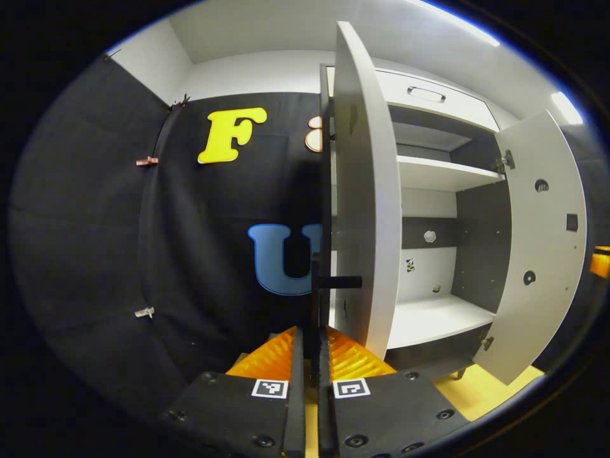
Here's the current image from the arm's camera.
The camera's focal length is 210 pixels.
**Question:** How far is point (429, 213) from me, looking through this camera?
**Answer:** Depth: 17.7 centimetres.

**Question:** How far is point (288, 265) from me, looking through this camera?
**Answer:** Depth: 20.8 centimetres.

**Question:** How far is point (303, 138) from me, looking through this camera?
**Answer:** Depth: 20.6 centimetres.

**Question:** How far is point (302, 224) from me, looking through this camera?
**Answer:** Depth: 20.7 centimetres.

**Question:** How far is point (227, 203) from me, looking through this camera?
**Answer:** Depth: 21.2 centimetres.

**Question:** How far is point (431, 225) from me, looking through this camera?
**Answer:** Depth: 17.7 centimetres.

